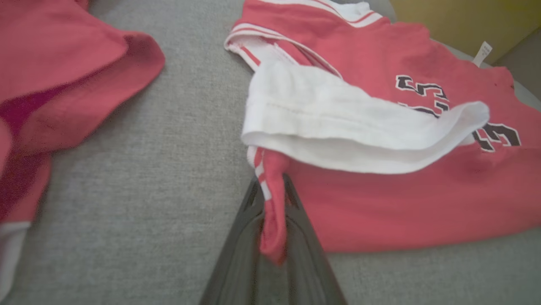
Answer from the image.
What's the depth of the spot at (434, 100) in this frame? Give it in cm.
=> Approx. 18.4 cm
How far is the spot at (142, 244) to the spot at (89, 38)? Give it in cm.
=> Approx. 10.8 cm
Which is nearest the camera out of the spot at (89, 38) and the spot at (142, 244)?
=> The spot at (142, 244)
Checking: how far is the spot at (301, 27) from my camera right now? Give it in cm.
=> Approx. 17.2 cm
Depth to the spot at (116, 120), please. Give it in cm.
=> Approx. 10.0 cm
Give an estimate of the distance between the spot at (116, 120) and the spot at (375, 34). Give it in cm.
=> Approx. 24.5 cm
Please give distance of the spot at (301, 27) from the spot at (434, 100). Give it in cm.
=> Approx. 13.7 cm
